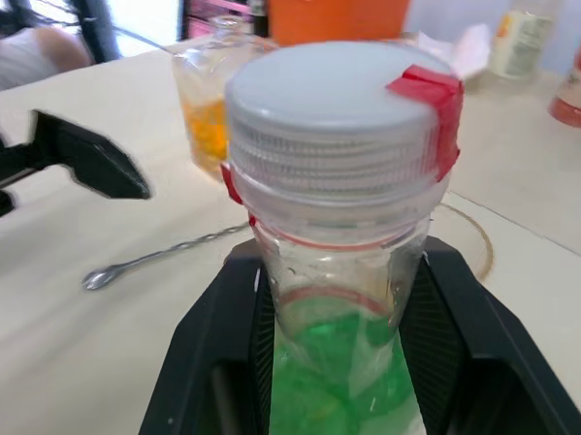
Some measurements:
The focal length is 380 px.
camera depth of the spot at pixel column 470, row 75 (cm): 51.4
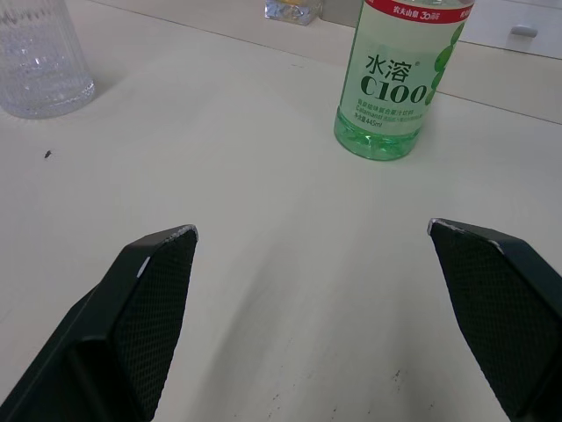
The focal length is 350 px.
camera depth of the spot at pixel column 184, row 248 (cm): 9.0
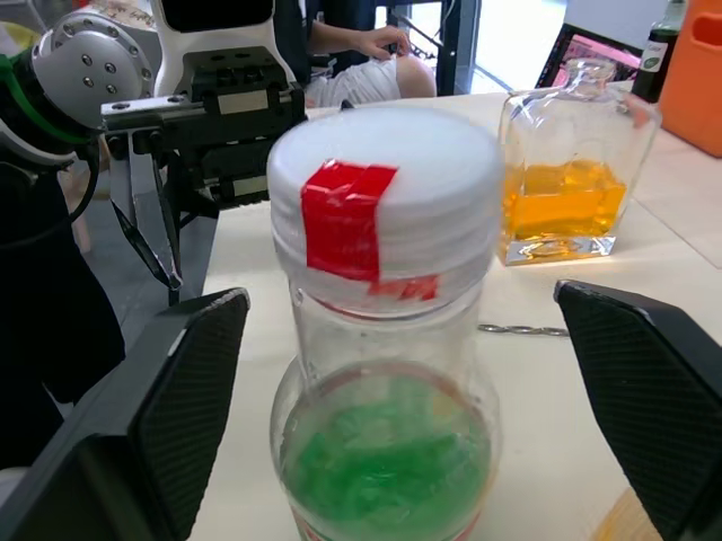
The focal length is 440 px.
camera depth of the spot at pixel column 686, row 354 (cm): 6.5
